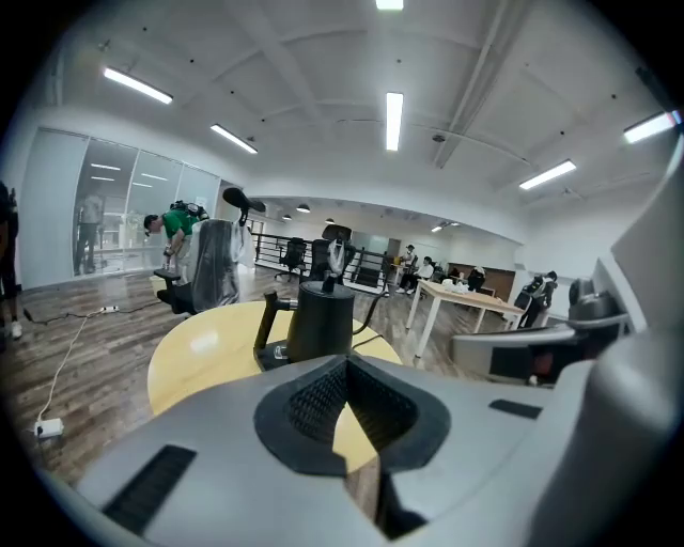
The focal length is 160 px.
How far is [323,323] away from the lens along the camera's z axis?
0.252 meters

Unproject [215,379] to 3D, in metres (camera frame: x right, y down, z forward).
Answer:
(-0.252, 0.210, 0.232)

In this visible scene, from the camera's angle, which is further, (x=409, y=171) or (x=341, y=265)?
(x=409, y=171)

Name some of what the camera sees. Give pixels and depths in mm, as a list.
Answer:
- kettle (322, 322): 252 mm

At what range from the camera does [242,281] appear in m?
2.882

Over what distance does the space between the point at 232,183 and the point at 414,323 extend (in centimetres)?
573.0

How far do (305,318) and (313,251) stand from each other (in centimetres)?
151.6

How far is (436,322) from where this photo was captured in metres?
2.657

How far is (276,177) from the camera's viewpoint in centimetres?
401.4

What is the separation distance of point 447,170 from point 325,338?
443.7cm

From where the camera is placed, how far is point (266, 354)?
0.961 feet

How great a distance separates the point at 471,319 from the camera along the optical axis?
3.024 meters

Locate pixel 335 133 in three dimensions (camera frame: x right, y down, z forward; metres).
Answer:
(-0.195, -3.228, 3.007)

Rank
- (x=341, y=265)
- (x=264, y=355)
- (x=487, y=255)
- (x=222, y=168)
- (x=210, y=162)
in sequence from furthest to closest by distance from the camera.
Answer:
(x=487, y=255), (x=222, y=168), (x=210, y=162), (x=341, y=265), (x=264, y=355)

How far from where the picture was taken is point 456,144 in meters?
2.130

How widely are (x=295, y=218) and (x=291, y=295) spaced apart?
13.165 ft

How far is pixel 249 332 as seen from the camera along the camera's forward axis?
412 millimetres

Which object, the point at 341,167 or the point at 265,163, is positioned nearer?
the point at 341,167
